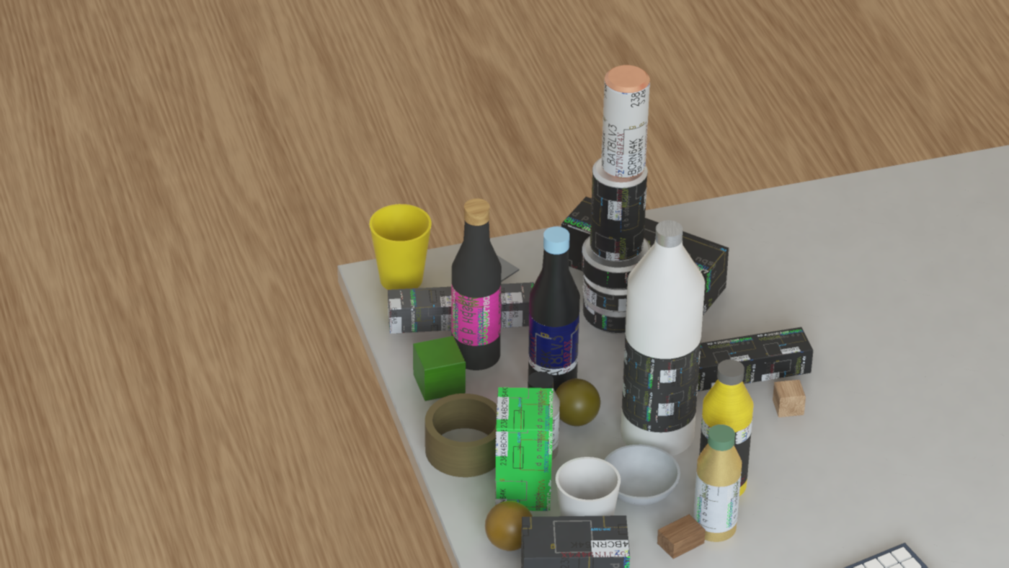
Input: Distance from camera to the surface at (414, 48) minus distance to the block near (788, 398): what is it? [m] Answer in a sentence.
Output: The surface at (414, 48) sits 2.23 m further back.
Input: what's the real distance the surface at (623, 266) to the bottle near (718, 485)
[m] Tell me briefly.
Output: Straight line: 0.38 m.
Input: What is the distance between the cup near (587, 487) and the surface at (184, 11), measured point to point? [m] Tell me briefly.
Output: Looks like 2.69 m.
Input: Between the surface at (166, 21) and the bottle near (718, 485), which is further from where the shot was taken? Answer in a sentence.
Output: The surface at (166, 21) is the farther one.
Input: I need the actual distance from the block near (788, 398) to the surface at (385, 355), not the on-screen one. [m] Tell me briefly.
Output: Estimated: 0.50 m.
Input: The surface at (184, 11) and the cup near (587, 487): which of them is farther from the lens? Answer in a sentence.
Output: I'd go with the surface at (184, 11).
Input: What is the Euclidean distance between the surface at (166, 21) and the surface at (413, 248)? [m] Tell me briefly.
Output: ~2.27 m
